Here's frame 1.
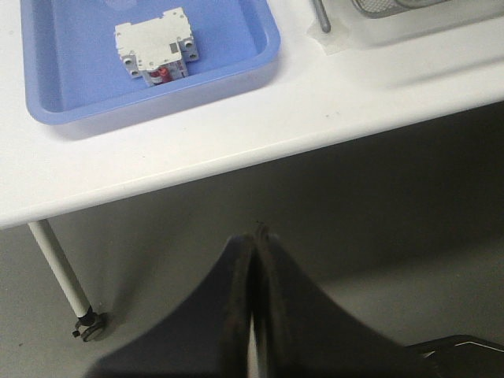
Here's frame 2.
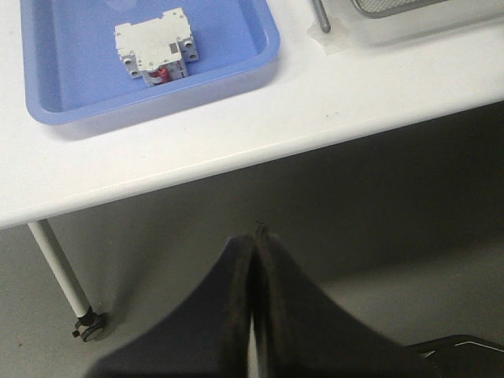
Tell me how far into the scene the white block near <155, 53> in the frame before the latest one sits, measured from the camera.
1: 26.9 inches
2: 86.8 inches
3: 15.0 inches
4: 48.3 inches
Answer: 3
